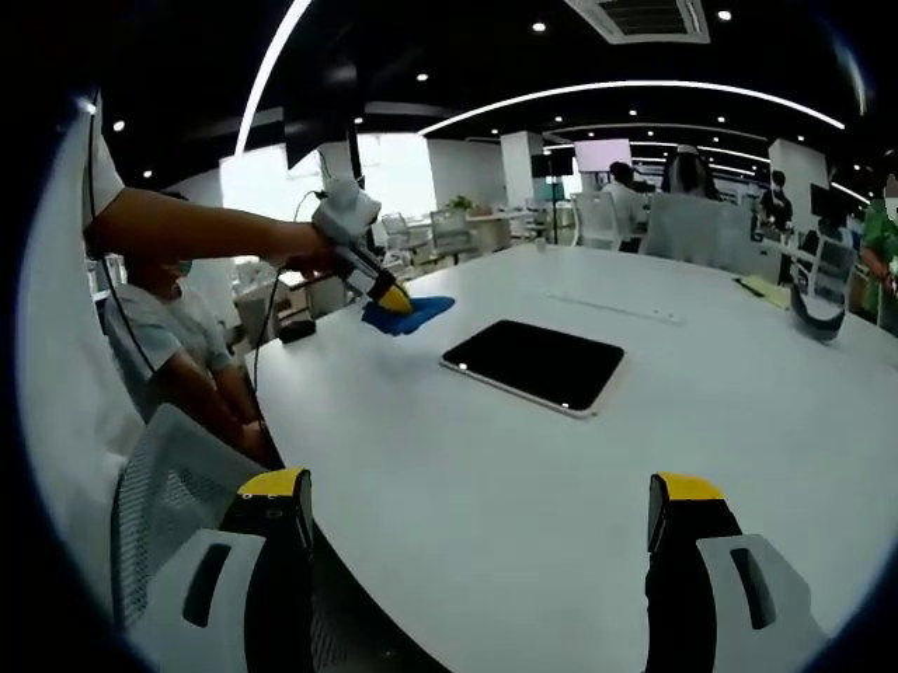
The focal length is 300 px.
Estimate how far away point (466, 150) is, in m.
5.212
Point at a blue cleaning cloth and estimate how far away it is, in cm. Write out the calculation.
Location: (390, 323)
Edges: (362, 320), (438, 314)
Size in pixels = √((438 - 362)² + (320 - 314)²) = 76 px
Actual size ≈ 10.3 cm
Distance from the camera = focal length · actual size / size in pixels = 300 · 10.3 / 76 = 40.7 cm
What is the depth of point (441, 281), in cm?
86.1
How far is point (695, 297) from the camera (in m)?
0.527
